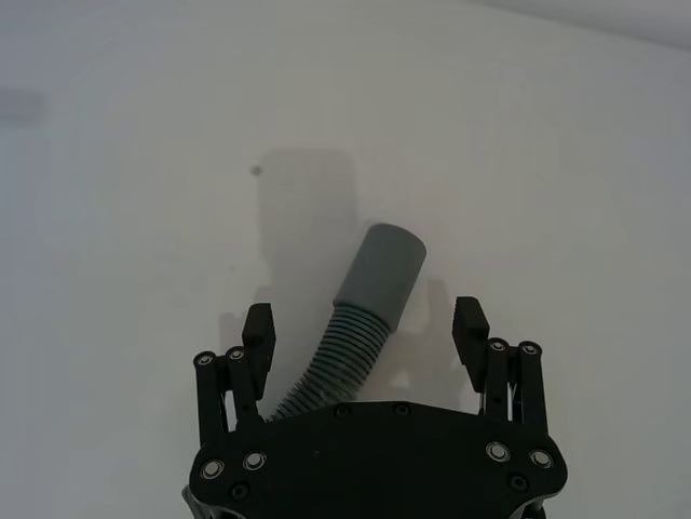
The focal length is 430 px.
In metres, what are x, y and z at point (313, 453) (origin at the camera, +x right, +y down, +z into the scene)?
(-0.007, 0.047, 0.103)

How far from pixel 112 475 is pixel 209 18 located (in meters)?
0.240

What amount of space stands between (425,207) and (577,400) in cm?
10.6

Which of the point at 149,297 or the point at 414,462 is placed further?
the point at 149,297

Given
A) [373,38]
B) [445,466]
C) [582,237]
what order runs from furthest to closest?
[373,38] > [582,237] > [445,466]

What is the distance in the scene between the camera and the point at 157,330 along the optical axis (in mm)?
187

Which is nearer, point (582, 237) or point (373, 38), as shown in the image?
point (582, 237)

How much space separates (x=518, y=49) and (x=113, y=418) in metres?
0.268

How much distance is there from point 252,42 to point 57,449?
0.725 ft

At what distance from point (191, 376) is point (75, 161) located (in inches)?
5.23

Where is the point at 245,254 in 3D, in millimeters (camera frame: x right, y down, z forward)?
(-46, -2, 200)

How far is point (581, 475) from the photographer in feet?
0.552

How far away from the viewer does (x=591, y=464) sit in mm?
169

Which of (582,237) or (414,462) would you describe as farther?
(582,237)

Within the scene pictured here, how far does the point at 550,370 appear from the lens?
18.0 cm

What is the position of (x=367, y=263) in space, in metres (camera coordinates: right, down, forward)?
(0.010, 0.001, 0.171)

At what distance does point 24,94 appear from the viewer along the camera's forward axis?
0.234 m

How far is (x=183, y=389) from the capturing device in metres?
0.176

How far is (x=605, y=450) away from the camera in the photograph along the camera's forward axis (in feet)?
0.558

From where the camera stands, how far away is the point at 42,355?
18.7 centimetres

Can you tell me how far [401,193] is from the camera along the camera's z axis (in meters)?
0.206

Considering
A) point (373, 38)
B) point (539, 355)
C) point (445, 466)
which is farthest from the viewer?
point (373, 38)

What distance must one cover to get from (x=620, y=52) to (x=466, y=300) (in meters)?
0.168
